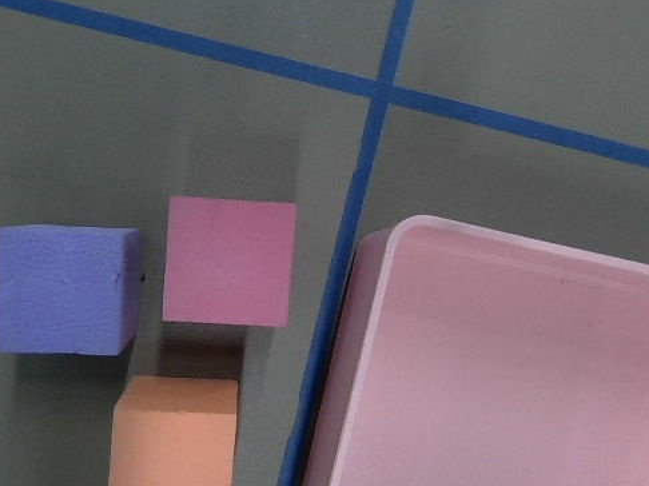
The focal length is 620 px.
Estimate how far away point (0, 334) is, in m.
0.287
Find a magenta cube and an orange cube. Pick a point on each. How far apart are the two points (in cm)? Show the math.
Magenta cube: at (229, 261), depth ≈ 29.2 cm
Orange cube: at (174, 454), depth ≈ 29.8 cm
Difference in the image plane ≈ 9.7 cm
Depth difference = 29.8 - 29.2 = 0.6 cm
Straight-line distance = √(difference in the image plane² + depth difference²) = √(9.7² + 0.6²) = 9.7 cm
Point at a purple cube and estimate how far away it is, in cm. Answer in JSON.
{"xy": [66, 289], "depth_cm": 28.8}
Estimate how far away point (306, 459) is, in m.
0.364
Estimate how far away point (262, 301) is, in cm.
29.5
